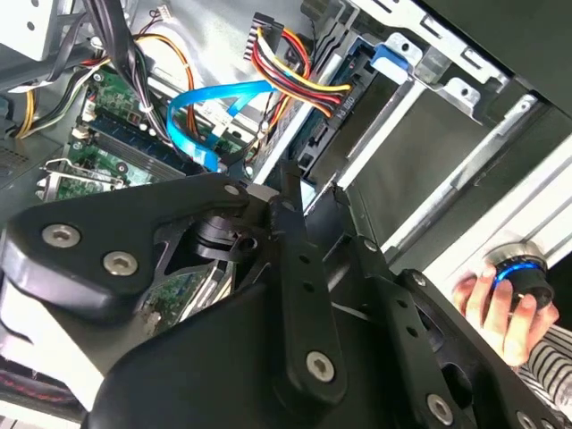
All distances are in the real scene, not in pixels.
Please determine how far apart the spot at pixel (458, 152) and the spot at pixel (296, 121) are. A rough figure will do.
Just about 10 centimetres.
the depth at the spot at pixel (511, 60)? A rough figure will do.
It's 14 centimetres away.
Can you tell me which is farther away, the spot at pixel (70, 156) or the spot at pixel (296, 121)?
The spot at pixel (70, 156) is deeper.
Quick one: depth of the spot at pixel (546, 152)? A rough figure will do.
The depth is 16 centimetres.
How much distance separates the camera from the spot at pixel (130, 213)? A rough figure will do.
I'd estimate 8 centimetres.
